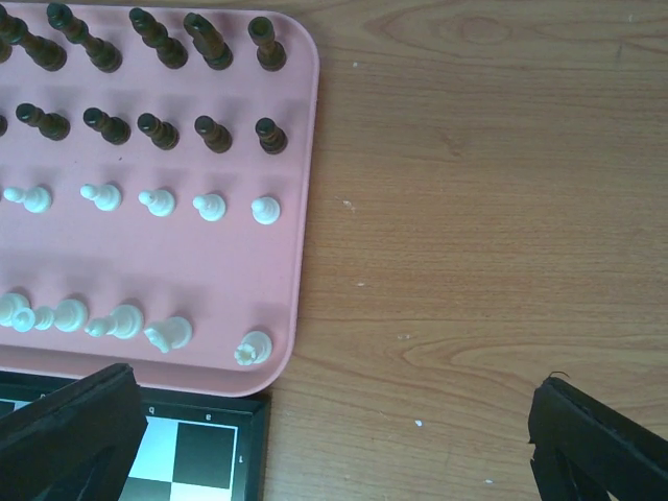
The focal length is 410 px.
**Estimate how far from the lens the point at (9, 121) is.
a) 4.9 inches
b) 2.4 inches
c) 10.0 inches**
c)

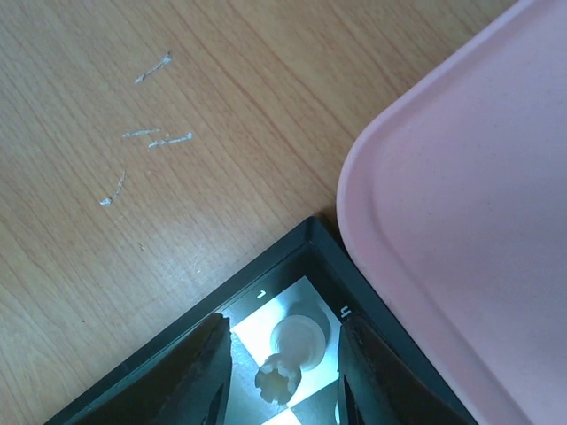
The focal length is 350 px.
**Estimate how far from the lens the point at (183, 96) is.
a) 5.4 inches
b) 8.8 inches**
a)

